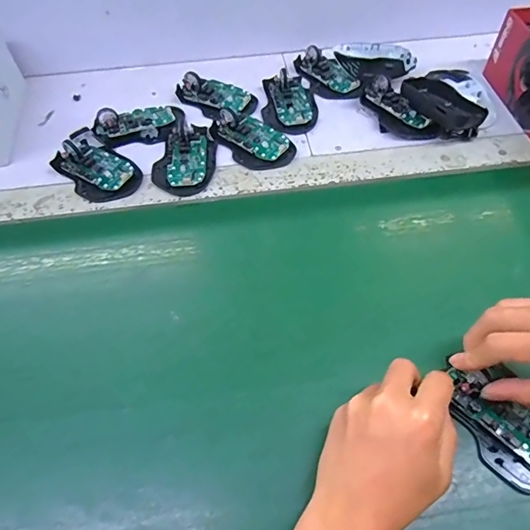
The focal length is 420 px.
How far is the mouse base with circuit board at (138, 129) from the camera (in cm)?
55.0
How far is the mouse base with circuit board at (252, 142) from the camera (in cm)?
52.5
